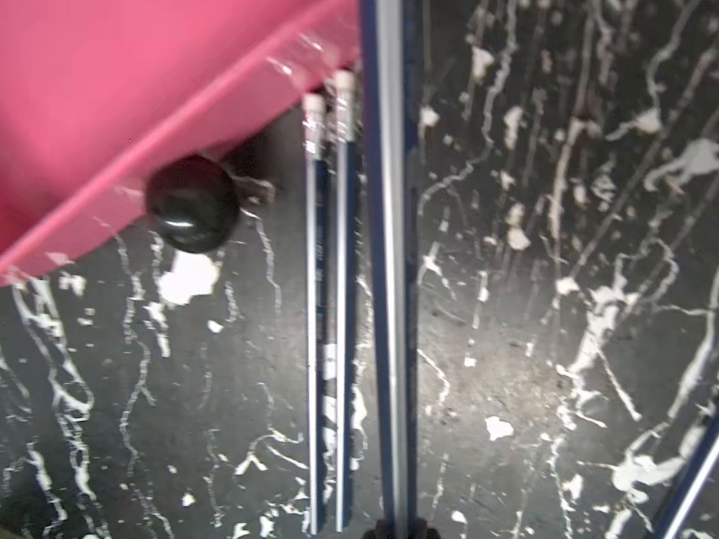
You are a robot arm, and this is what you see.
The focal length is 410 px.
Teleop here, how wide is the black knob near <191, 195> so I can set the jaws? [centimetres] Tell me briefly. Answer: Around 2.8 cm, I'd say.
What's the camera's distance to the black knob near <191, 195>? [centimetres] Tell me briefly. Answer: Depth: 13.1 cm.
